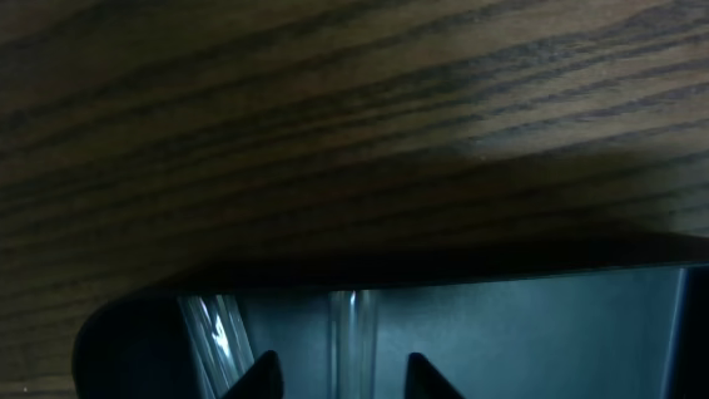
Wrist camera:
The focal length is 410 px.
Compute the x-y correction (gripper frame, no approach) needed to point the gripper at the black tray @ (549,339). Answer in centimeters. Move 6.9cm right and 2.1cm down.
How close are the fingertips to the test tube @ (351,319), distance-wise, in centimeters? 4.1cm from the fingertips.
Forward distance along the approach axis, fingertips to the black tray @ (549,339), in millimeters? Roughly 40mm ahead of the tips.
